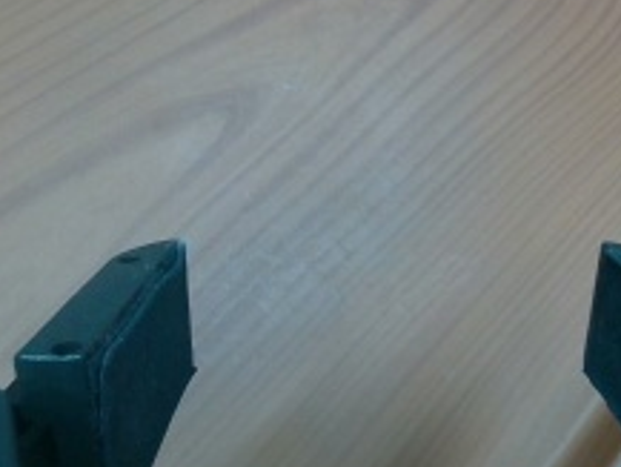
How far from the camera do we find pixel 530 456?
0.13m

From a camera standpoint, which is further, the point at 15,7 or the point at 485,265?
the point at 15,7

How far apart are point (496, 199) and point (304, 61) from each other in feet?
0.21

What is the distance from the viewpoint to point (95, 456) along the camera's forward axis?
0.223 feet

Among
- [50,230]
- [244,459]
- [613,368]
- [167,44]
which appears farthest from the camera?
[167,44]

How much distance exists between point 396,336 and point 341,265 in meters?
0.02

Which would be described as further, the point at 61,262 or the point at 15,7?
the point at 15,7

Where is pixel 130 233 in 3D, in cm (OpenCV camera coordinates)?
(-4.3, 0.0, 15.0)

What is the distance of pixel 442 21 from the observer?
0.18 meters

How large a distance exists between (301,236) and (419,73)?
6.0 cm

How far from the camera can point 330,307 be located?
142mm

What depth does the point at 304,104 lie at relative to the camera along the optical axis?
166 mm

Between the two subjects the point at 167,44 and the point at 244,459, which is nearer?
the point at 244,459

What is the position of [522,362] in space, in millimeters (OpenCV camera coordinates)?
(47, 29, 136)

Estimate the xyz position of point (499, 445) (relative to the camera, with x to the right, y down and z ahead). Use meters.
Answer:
(0.040, 0.045, 0.128)

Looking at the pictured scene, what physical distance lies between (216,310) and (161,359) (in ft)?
0.18

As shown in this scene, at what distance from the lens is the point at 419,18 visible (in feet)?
0.59

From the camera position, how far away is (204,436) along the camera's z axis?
0.13m

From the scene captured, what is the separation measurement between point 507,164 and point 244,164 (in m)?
0.07

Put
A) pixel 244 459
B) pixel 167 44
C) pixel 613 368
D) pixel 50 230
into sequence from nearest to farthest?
pixel 613 368 → pixel 244 459 → pixel 50 230 → pixel 167 44

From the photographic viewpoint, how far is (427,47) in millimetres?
176

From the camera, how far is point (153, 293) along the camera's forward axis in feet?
0.27

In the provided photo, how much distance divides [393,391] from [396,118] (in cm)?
7.2
